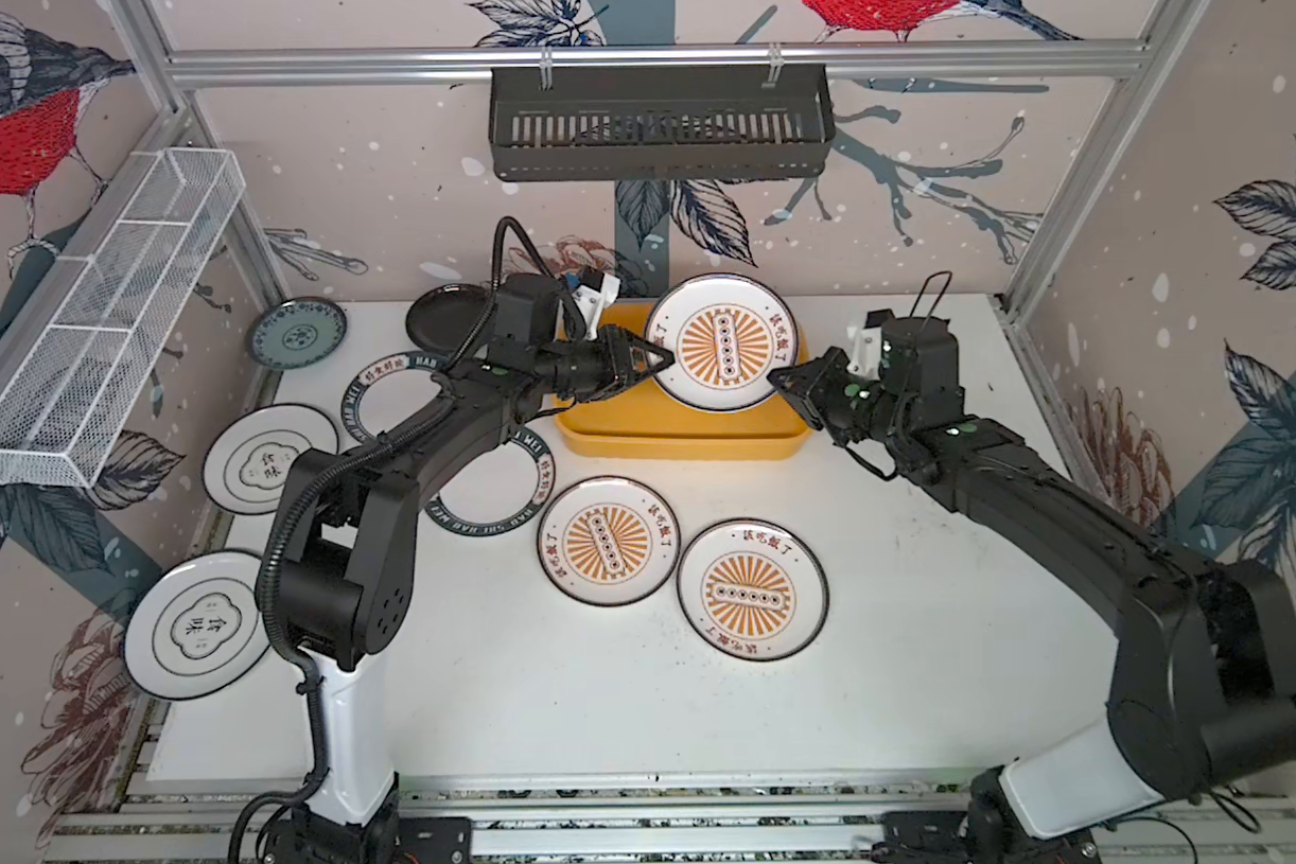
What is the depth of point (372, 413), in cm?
110.5
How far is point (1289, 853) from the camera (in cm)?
75.5
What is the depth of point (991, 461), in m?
0.617
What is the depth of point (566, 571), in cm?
93.4
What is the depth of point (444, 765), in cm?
81.8
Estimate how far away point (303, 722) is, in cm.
58.3
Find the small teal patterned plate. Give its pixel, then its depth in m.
(300, 330), 1.203 m
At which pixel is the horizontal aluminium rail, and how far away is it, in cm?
(500, 56), 96.6 cm
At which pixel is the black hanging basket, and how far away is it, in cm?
(577, 129), 107.5 cm
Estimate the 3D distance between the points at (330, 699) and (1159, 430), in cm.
97.2
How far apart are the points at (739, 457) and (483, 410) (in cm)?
45.6
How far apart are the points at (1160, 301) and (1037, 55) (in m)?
0.333
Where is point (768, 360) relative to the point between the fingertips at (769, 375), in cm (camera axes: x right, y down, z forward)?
0.0, -1.7, 0.7
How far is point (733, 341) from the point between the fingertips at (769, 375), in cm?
6.0
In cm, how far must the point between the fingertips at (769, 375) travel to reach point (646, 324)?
15.4
